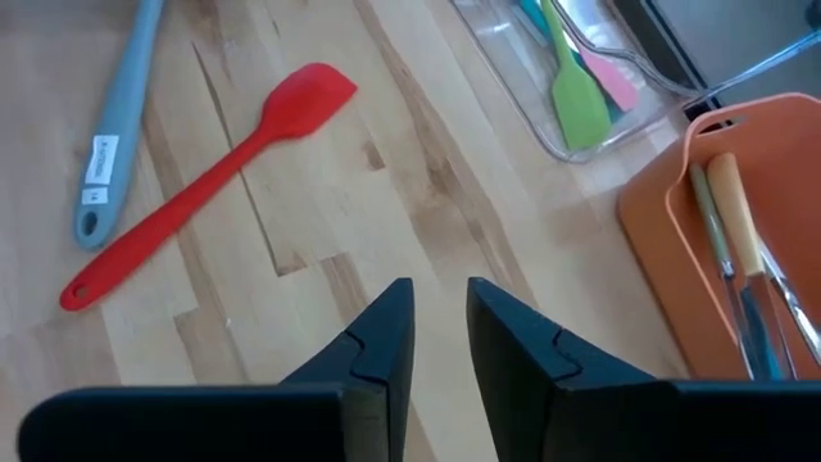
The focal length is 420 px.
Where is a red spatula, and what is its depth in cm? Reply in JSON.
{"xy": [312, 94], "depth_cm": 27.5}
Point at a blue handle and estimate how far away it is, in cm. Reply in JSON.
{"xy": [107, 172], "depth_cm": 22.0}
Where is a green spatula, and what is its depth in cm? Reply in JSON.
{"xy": [580, 103], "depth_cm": 31.6}
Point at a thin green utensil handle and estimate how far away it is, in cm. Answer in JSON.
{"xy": [708, 209], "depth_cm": 29.8}
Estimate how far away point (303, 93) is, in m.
0.27
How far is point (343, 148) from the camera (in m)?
0.27
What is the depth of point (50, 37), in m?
0.25
